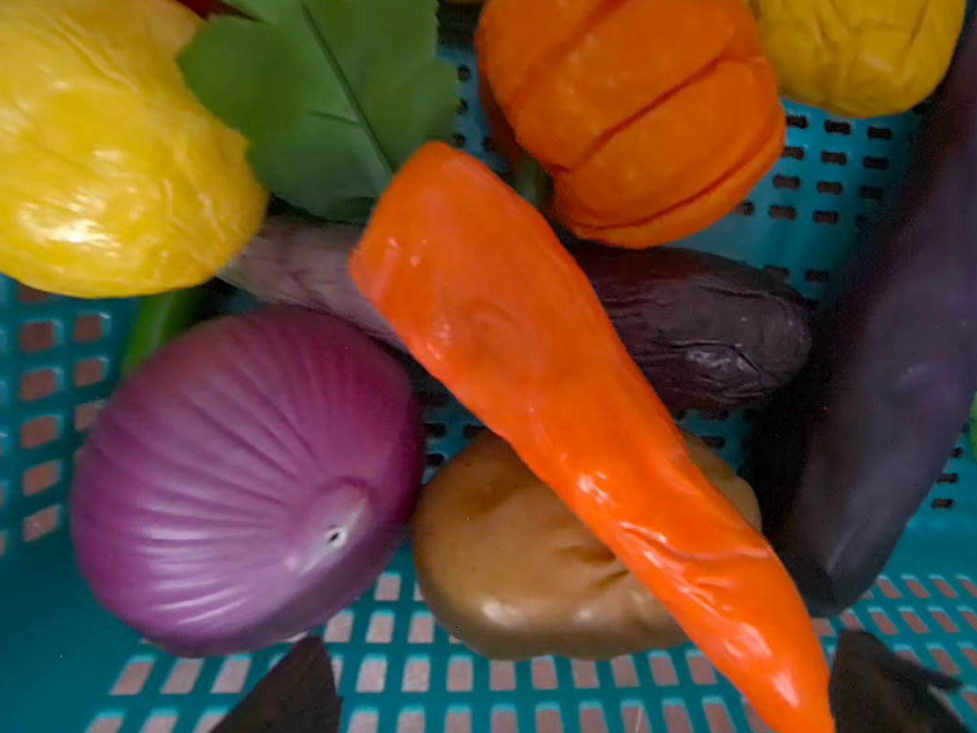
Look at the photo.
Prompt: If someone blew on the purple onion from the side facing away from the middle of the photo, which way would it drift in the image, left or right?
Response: right

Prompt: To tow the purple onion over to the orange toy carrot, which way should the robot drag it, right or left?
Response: right

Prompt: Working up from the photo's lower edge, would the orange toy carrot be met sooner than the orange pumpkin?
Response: yes

